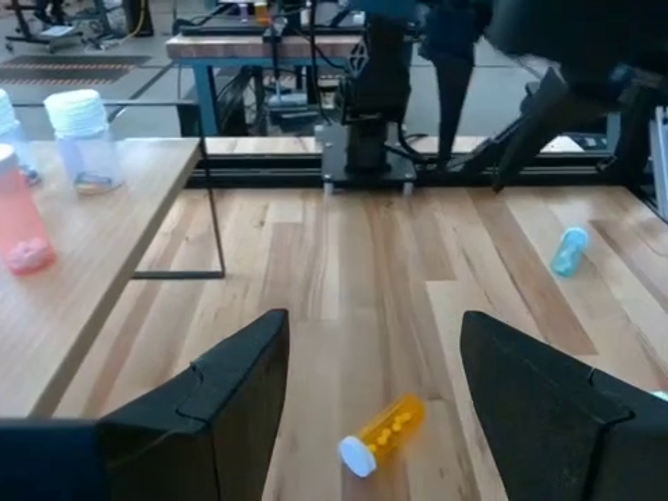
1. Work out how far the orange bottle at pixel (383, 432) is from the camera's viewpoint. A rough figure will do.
Roughly 313 mm.
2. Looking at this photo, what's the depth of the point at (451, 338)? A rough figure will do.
Roughly 398 mm.
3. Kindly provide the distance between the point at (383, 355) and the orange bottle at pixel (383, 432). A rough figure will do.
Roughly 81 mm.
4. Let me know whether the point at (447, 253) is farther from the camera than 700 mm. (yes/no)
No.
